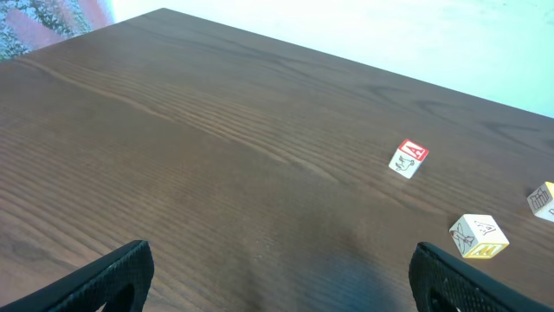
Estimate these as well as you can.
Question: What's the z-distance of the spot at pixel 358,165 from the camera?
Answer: 0.345 m.

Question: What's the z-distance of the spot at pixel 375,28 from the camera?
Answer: 0.559 m.

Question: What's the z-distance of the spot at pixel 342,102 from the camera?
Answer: 0.451 m.

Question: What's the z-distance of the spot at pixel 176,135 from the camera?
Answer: 0.344 m.

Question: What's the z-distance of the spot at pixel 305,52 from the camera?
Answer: 0.583 m.

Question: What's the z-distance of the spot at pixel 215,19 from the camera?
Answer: 0.677 m.

